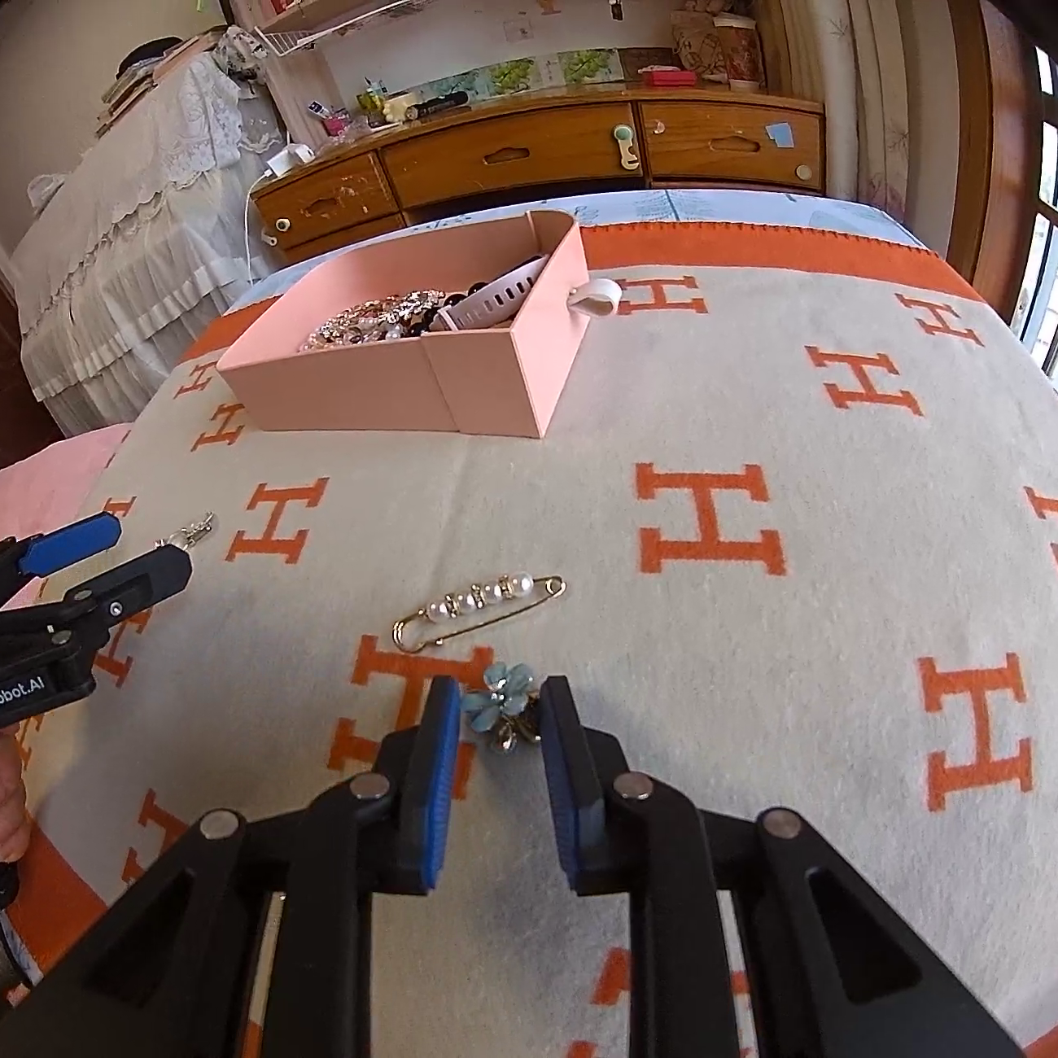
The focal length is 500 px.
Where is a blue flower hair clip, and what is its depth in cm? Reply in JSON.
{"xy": [503, 710], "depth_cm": 12.5}
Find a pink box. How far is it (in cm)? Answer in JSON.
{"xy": [498, 380], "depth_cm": 16.7}
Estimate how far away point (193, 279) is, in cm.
91.4
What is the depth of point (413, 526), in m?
0.18
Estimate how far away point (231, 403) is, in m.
0.29
